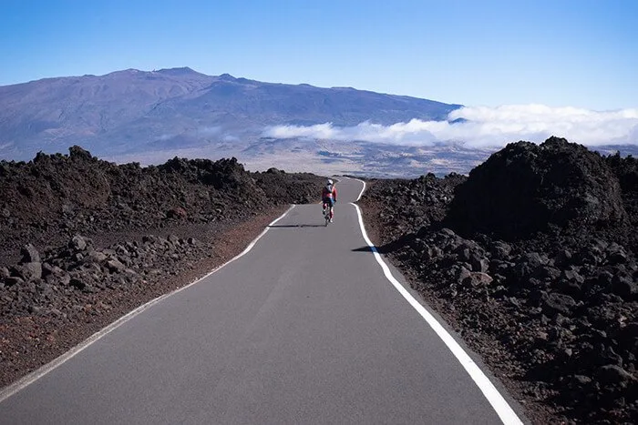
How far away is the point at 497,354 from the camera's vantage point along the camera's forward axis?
7.64 m

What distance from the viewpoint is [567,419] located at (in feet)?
18.2

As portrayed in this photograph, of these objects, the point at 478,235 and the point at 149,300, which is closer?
the point at 149,300

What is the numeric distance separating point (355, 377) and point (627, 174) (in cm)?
1451

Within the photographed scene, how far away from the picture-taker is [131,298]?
37.5 feet

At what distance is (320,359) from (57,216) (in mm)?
17672

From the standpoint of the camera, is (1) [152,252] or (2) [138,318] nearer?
(2) [138,318]

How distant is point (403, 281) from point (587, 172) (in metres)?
6.31

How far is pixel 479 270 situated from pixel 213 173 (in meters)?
24.6

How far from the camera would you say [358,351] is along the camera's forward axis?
7.49 meters

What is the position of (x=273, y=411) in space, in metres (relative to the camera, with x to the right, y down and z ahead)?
(-0.39, 1.71, 5.65)

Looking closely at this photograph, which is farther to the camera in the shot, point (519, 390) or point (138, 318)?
point (138, 318)

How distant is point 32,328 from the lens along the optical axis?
8.92 metres

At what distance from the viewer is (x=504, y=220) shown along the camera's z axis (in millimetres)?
16719

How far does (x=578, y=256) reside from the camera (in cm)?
1256

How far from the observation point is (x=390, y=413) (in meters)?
5.58

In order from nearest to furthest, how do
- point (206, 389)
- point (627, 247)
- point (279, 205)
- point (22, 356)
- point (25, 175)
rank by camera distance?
point (206, 389), point (22, 356), point (627, 247), point (25, 175), point (279, 205)

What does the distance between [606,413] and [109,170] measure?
81.7ft

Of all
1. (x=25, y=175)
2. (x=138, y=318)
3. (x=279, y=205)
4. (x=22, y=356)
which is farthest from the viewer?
(x=279, y=205)

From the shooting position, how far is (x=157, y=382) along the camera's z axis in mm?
6414

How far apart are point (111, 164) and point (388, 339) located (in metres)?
22.8

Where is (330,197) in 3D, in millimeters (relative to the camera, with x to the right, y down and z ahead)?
(410, -558, 23797)

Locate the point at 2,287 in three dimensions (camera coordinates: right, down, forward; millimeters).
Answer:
(-5174, 1221, 10789)
